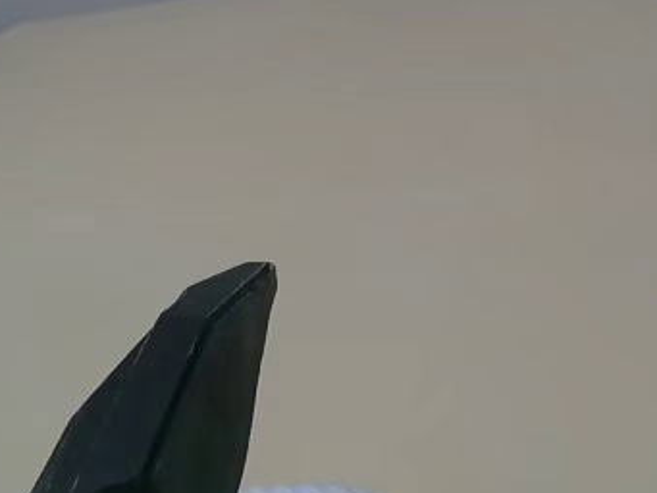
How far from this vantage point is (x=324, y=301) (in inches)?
13.37

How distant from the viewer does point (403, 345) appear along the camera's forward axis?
0.30m

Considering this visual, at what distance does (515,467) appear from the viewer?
0.23 metres

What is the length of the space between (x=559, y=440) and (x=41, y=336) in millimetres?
246

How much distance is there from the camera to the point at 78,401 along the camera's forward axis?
1.036 ft

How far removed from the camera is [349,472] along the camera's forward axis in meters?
0.24

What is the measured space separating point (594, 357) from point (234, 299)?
0.637 ft

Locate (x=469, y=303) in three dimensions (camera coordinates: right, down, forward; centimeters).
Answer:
(5.8, 2.4, 31.3)

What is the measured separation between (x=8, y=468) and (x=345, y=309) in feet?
0.46

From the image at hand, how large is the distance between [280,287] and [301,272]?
0.047 ft

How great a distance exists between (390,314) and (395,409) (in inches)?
2.30

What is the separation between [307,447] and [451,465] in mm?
50

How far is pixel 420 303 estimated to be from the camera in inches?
12.62

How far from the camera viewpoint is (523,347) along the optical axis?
28.0cm

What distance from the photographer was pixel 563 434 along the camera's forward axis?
0.781ft

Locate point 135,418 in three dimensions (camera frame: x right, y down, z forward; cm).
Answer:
(-2.1, 1.9, 8.6)

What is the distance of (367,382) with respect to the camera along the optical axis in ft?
0.93

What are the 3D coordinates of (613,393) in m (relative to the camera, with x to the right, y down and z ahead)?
(0.095, 0.049, 0.249)
